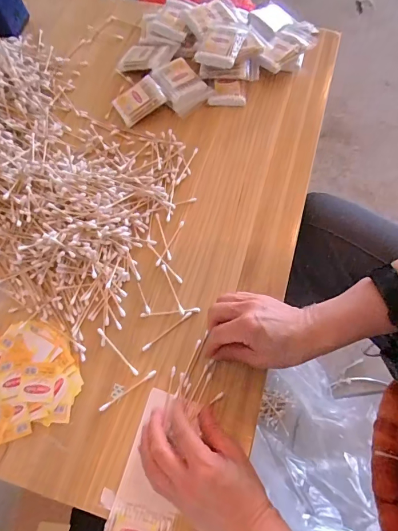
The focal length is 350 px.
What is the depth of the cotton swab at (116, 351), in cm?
42.7
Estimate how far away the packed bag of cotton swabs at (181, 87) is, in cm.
57.5
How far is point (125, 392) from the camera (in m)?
0.41
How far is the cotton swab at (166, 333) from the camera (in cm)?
43.5
